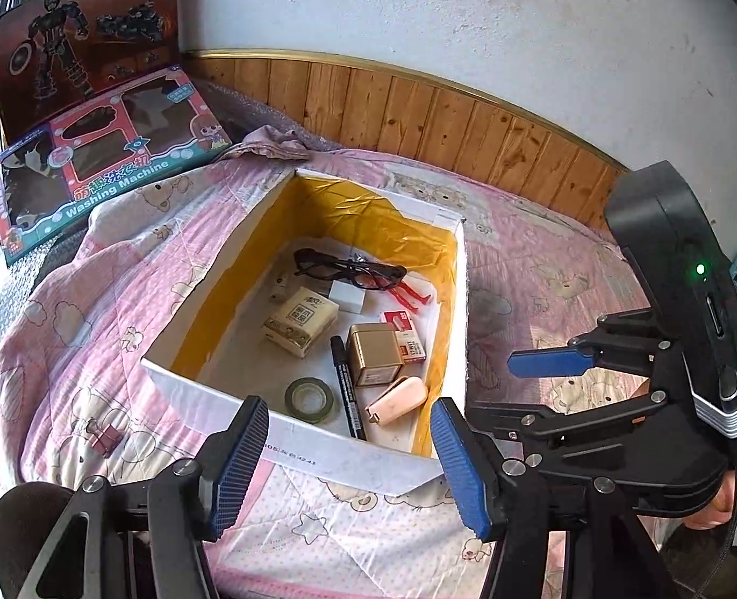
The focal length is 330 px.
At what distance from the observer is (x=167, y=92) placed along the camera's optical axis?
499 mm

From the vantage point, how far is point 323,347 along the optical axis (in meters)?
0.366

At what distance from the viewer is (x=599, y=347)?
0.150 metres

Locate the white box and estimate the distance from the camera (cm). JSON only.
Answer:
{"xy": [349, 457], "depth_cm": 20.6}

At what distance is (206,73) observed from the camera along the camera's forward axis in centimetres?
59.7

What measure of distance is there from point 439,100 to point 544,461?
0.720 metres

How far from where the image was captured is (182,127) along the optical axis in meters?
0.505

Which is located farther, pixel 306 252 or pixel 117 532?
pixel 306 252

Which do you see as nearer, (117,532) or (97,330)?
(117,532)

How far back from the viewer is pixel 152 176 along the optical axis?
0.454 meters

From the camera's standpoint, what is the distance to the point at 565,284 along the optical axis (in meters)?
0.565

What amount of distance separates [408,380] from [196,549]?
0.273 meters

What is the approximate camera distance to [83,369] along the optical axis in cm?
27.0

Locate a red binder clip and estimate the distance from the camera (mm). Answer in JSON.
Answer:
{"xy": [103, 437], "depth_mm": 229}

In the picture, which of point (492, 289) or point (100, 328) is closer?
point (100, 328)

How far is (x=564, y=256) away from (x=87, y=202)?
93.1 centimetres

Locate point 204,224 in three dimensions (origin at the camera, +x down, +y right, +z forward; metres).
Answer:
(-0.123, -0.260, 0.472)

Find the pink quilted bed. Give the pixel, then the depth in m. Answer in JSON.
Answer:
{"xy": [145, 253], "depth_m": 0.402}

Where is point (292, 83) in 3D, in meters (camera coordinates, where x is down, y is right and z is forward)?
(-0.494, -0.163, 0.621)

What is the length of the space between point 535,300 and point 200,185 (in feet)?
2.027
